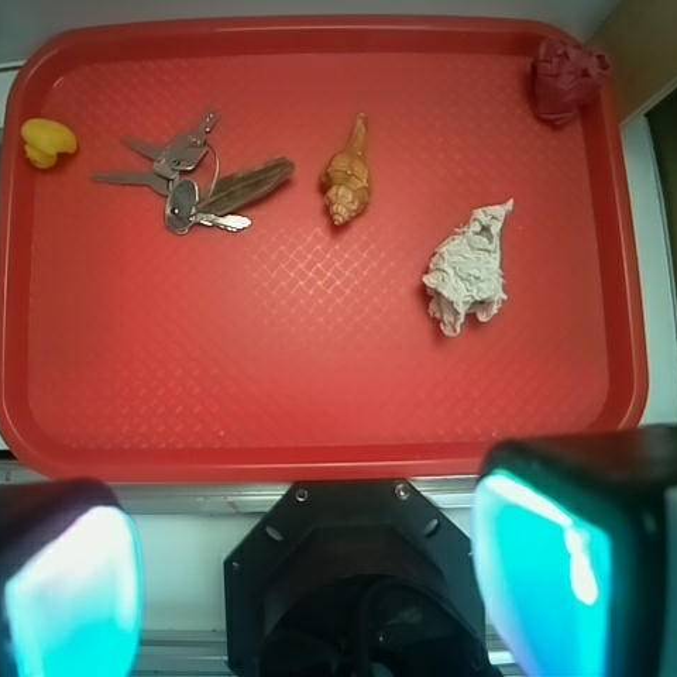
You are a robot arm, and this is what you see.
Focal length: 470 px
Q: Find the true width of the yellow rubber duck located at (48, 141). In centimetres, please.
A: ~3.3 cm
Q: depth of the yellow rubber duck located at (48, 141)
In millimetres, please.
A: ~283 mm
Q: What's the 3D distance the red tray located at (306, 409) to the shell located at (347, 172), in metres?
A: ~0.146 m
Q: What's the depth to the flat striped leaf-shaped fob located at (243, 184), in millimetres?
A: ~296 mm
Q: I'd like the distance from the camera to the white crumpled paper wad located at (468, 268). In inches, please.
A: ~10.8 in
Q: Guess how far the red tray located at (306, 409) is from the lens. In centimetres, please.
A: ~29.1 cm
